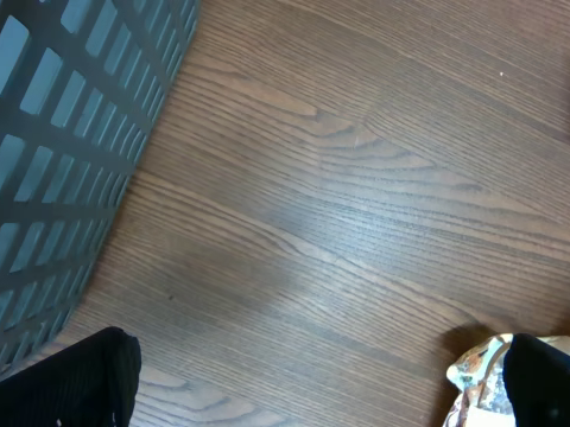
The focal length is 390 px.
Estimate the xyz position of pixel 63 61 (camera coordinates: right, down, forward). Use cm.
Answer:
(-9.3, -6.5, 17.1)

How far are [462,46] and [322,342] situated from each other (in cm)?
33.4

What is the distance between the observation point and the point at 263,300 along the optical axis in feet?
1.205

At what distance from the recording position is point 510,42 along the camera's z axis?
389 millimetres

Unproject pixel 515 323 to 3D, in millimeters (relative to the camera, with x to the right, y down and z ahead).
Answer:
(239, 114, 377)

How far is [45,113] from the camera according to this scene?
175mm

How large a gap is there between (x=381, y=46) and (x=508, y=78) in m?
0.141

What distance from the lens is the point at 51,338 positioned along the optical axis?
0.322 m

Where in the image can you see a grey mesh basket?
[33, 154]

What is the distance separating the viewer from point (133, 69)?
253mm

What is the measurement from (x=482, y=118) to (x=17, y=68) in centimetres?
38.7

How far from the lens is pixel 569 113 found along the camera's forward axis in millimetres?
389

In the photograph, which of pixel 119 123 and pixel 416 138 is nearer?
pixel 119 123

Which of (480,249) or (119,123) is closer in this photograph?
(119,123)

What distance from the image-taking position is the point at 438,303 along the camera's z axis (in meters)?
0.375

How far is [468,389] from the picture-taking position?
0.336m
